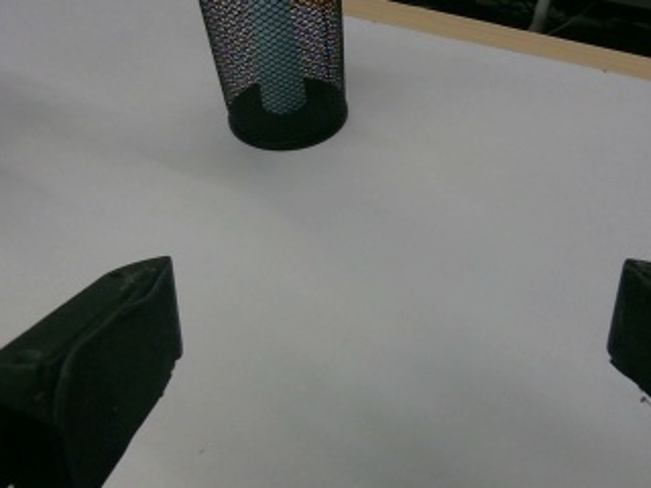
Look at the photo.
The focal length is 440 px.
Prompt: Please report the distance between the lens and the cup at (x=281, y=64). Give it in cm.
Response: 24.7 centimetres.

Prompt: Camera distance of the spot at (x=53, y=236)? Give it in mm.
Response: 252 millimetres.

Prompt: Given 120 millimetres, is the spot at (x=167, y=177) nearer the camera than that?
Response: Nope.

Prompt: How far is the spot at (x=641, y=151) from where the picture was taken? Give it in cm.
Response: 26.9 centimetres.

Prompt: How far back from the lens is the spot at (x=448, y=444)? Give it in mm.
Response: 168 millimetres.

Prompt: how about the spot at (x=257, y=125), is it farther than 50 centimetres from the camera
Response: Nope.

